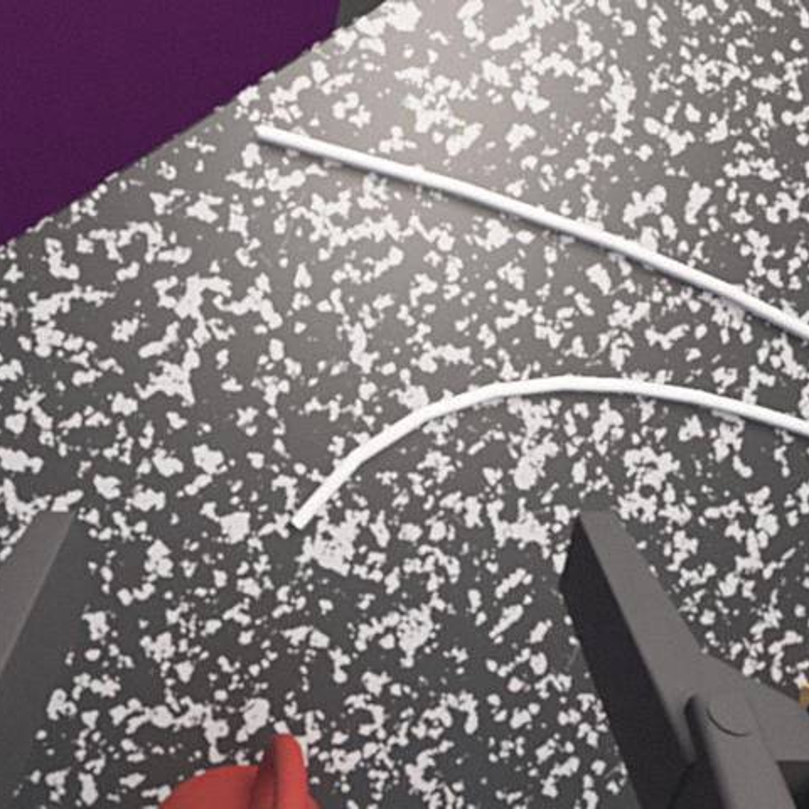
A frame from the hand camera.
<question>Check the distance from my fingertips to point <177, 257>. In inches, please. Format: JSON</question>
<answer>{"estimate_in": 7.8}</answer>
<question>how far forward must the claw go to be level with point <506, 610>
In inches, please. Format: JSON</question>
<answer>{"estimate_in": 4.7}</answer>
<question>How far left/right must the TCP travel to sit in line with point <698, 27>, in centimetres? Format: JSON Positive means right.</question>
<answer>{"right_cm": 16.3}</answer>
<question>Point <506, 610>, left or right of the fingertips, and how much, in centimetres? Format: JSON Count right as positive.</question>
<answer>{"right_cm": 7.3}</answer>
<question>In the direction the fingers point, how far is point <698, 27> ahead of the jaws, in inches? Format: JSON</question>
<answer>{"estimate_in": 10.4}</answer>
